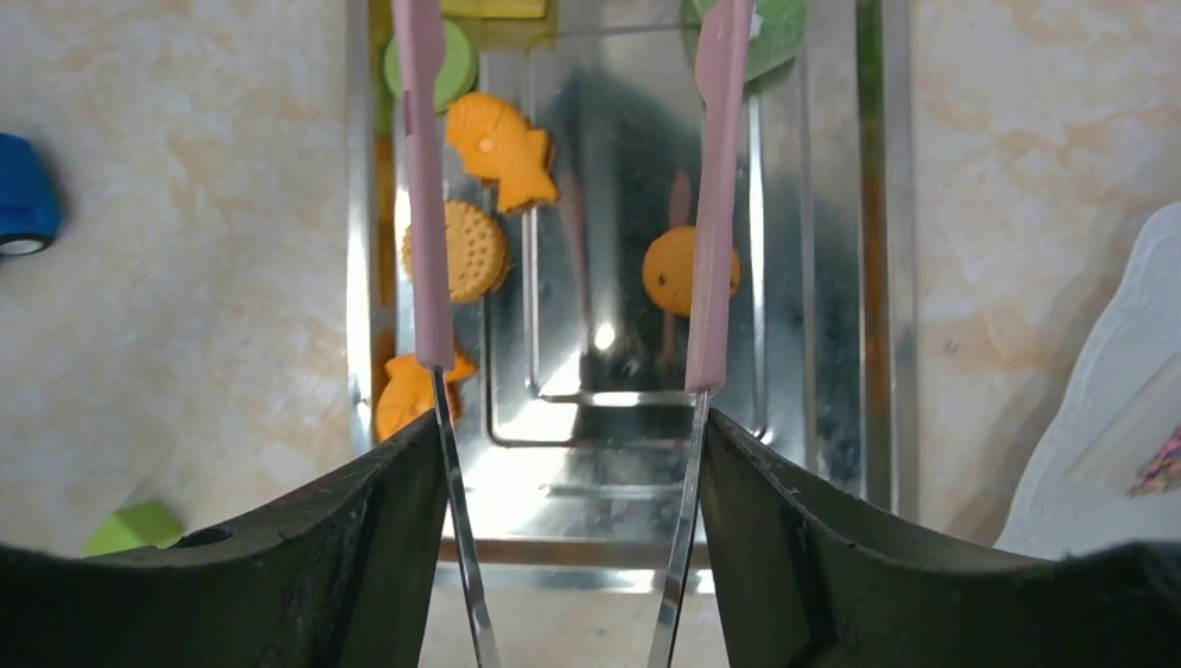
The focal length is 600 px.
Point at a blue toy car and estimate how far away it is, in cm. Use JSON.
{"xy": [31, 212], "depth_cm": 29.7}
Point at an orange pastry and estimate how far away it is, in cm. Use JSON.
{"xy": [506, 153], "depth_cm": 27.7}
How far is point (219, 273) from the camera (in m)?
0.309
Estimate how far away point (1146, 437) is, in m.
0.235
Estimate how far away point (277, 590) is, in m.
0.062
